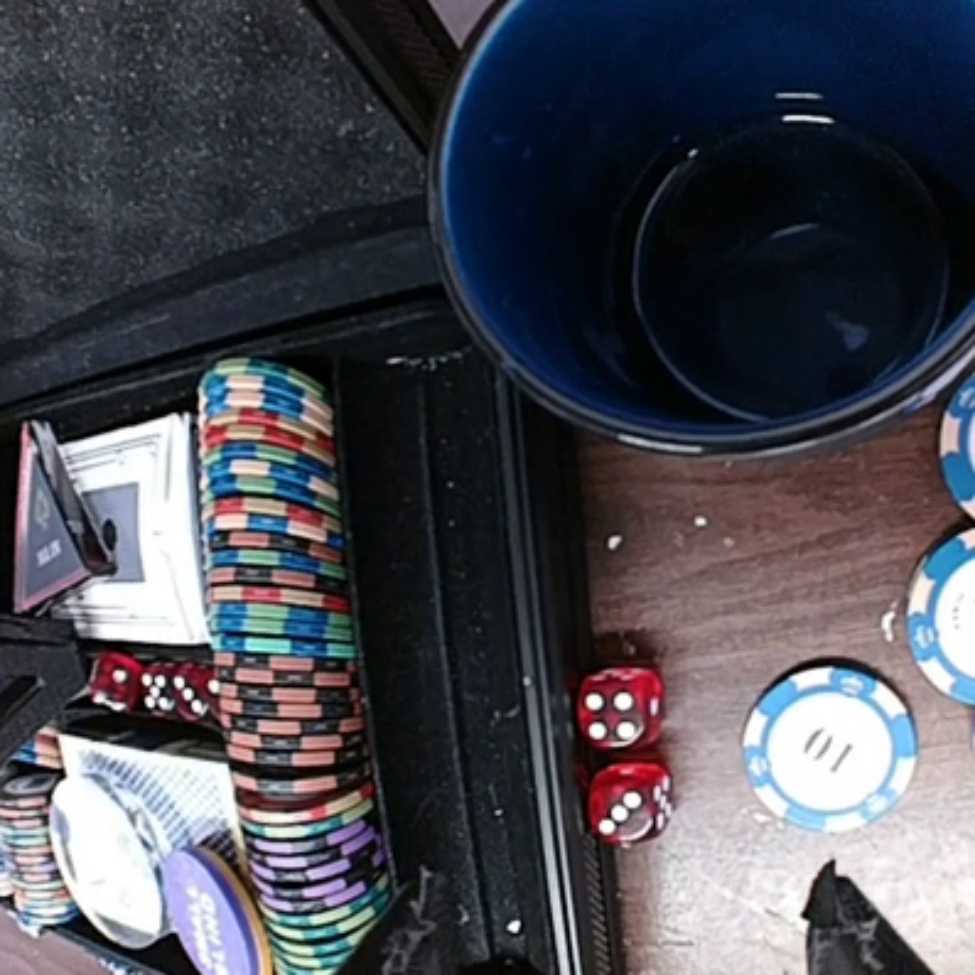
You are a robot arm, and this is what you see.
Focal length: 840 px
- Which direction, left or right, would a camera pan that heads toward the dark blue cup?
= right
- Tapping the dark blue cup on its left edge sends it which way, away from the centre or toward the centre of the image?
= away from the centre
